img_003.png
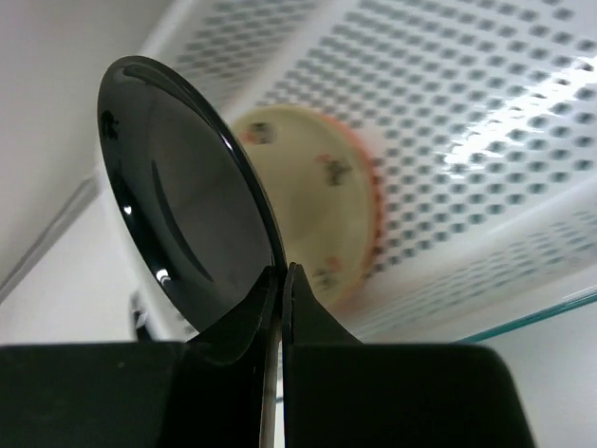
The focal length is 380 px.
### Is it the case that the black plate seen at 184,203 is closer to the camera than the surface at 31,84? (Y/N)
Y.

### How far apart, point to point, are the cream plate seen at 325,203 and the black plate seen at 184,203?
10.1 centimetres.

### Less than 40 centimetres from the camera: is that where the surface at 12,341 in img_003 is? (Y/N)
N.

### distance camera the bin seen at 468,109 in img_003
22.6 centimetres.

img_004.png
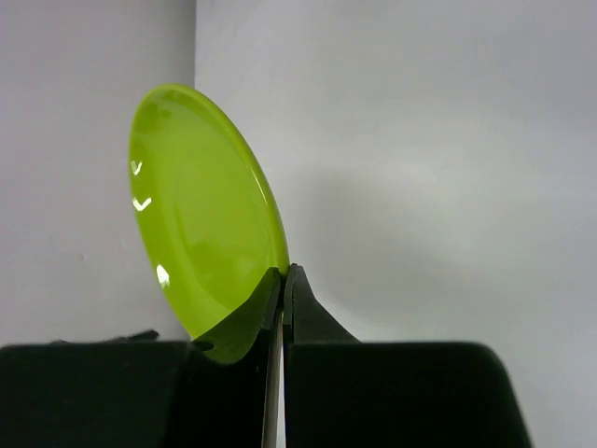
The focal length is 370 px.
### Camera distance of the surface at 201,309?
22.5 centimetres.

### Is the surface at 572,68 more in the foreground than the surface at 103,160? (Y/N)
Y.

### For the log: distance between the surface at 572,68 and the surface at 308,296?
22.3 centimetres.

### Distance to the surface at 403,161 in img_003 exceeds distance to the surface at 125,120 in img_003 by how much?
6.3 centimetres.

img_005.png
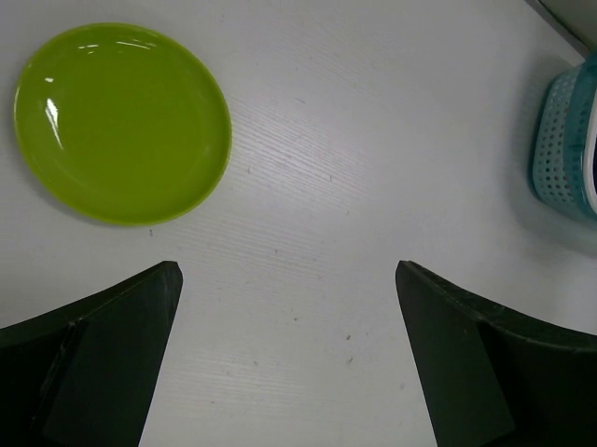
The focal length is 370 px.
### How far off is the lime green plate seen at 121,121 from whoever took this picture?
27.9 centimetres.

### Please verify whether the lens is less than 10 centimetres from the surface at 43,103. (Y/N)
N.

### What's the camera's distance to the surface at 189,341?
31.9 centimetres.

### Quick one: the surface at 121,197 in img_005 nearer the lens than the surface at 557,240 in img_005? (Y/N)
Y.

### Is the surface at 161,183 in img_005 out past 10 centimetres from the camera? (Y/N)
Y.

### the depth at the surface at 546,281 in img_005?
55.2 centimetres.

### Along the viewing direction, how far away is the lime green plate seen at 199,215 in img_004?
21.5 centimetres.

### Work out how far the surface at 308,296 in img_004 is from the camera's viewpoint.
10.7 centimetres.

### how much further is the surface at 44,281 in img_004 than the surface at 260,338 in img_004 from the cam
47.5 centimetres.

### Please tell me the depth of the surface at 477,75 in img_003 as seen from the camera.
22.2 centimetres.

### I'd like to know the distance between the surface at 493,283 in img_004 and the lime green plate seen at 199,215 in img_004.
20.9 centimetres.

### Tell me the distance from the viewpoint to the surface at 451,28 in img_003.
22.7 centimetres.

